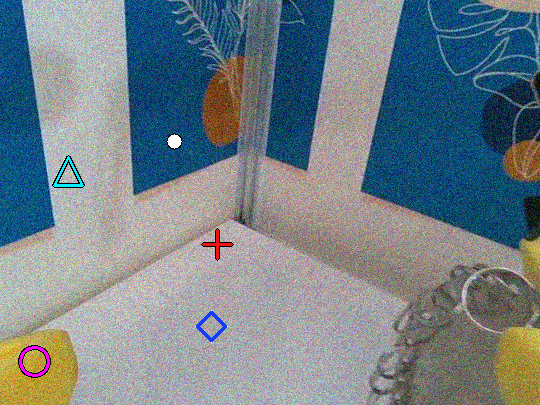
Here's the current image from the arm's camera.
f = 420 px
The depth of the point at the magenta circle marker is 83 mm.
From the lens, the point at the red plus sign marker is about 778 mm away.
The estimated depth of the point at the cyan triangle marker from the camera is 539 mm.
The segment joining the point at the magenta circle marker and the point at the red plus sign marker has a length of 698 mm.
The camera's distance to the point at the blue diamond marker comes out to 598 mm.
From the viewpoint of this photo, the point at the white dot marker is 675 mm away.
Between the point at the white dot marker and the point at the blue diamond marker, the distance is 292 mm.
